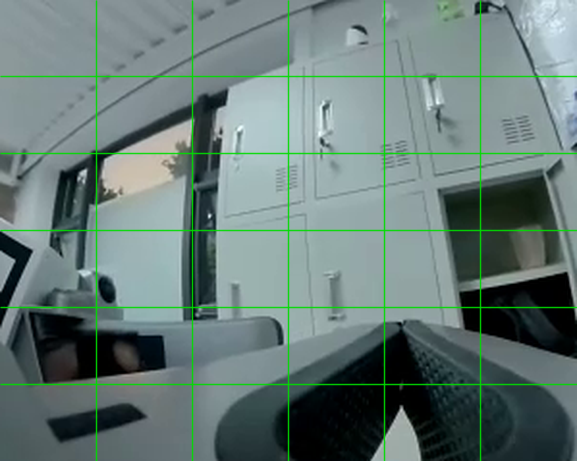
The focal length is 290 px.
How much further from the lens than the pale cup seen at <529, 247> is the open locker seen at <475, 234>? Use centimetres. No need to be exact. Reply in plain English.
13cm.

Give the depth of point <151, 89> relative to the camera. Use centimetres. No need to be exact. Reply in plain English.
That's 209cm.

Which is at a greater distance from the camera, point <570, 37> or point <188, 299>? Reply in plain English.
Point <188, 299>, by depth.

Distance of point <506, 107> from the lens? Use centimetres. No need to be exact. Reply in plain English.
I'd estimate 47cm.

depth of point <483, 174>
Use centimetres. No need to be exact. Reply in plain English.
Point <483, 174> sits about 50cm away.

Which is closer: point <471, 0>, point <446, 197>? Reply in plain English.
The nearer one is point <446, 197>.

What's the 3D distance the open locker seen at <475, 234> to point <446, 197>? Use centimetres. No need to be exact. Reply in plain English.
32cm

